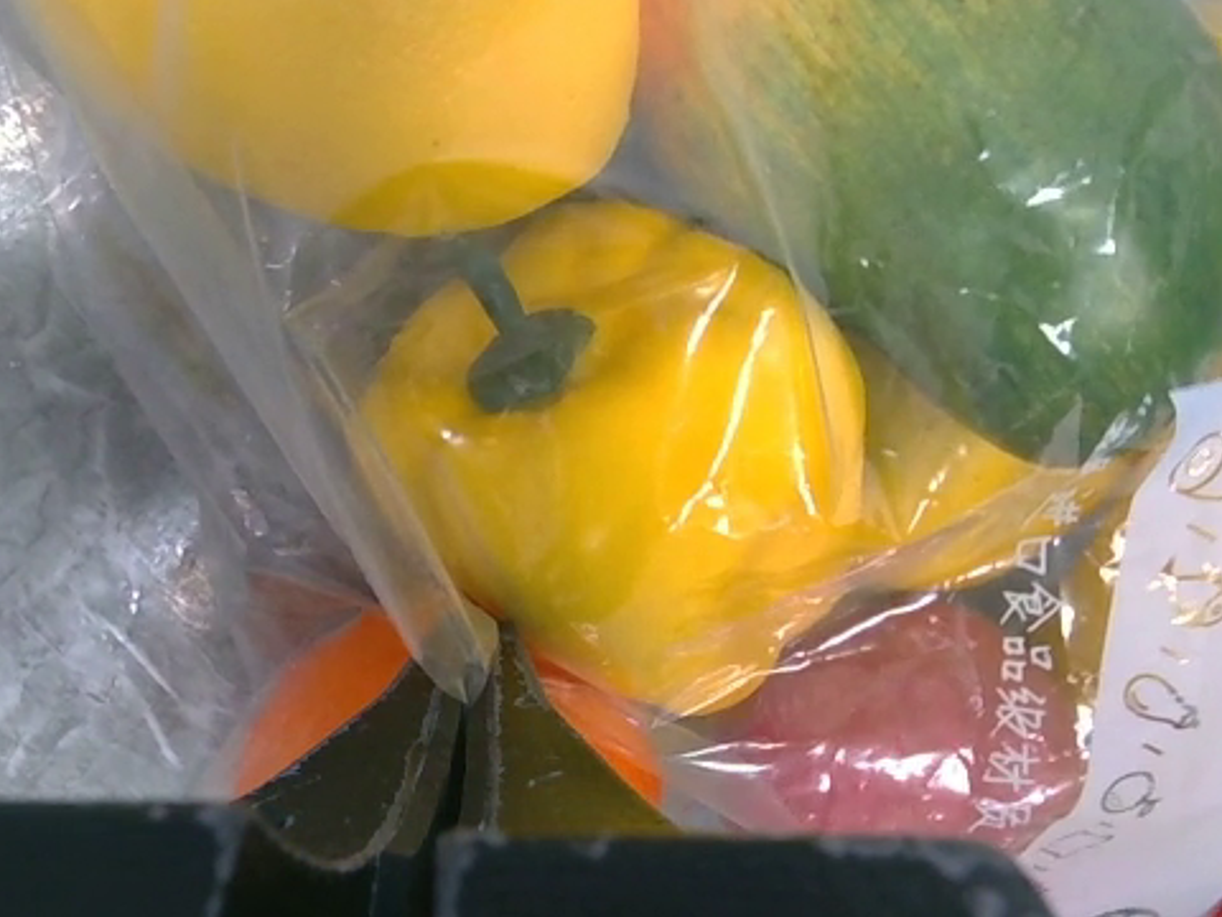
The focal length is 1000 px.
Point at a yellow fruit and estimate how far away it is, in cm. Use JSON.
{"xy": [375, 67], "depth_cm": 13.2}
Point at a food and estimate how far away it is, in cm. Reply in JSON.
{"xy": [958, 108], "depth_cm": 14.8}
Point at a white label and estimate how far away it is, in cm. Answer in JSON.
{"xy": [1218, 699], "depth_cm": 15.6}
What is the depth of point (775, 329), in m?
0.140
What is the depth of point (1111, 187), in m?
0.145
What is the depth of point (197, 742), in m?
0.204
